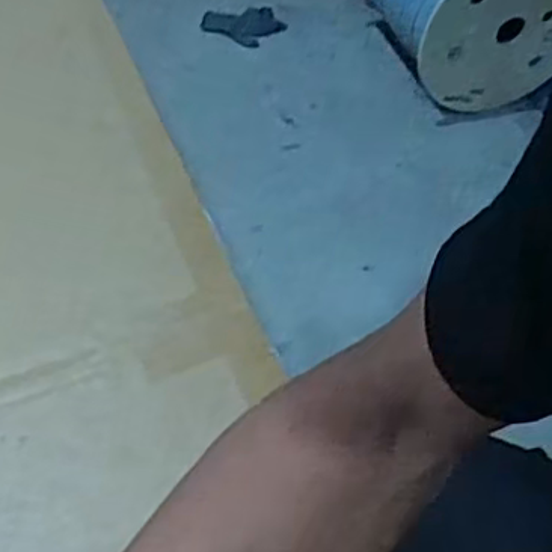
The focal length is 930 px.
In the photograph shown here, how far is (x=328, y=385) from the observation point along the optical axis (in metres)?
0.408

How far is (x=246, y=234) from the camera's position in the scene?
1565 millimetres

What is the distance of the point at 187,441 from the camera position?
1.602 ft

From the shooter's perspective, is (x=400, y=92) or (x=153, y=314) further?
(x=400, y=92)

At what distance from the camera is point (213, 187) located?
1.600 meters

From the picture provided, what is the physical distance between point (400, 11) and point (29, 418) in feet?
4.616

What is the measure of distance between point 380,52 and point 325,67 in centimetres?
11.2

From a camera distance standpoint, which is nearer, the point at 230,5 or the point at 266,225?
the point at 266,225

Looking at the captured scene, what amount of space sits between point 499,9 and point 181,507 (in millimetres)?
1386

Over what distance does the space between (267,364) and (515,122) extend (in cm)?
123.0

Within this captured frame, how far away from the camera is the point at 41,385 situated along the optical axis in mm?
501

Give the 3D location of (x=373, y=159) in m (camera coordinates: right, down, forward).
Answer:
(0.173, -0.208, 1.639)

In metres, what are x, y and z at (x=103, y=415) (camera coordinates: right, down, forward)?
(-0.091, 0.074, 0.492)

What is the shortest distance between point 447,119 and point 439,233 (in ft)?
0.883

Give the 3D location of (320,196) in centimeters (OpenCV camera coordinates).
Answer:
(7.8, -13.8, 160.8)

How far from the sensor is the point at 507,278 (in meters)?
0.356

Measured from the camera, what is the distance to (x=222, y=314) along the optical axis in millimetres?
526

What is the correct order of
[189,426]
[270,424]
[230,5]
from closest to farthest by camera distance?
[270,424]
[189,426]
[230,5]

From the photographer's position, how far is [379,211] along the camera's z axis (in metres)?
1.588

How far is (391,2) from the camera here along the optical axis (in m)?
1.746

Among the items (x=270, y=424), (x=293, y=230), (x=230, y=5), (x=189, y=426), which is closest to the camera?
(x=270, y=424)

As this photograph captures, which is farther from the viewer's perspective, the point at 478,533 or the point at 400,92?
the point at 400,92

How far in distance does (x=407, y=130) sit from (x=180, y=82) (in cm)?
43.7
